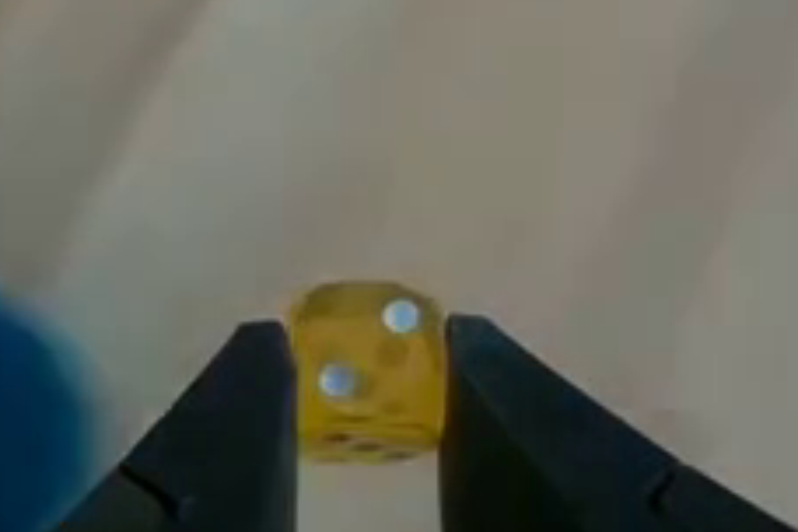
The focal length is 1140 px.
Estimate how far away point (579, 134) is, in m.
0.251
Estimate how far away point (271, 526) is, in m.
0.070
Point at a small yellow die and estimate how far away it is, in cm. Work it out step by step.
Pixel: (362, 372)
Edge pixels: (361, 280), (373, 462)
Apparent size = sqrt((373 - 361)^2 + (462 - 280)^2) = 182 px
Actual size ≈ 1.6 cm
Depth = focal length * actual size / apparent size = 1140 * 1.6 / 182 = 10.0 cm
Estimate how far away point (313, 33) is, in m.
0.263
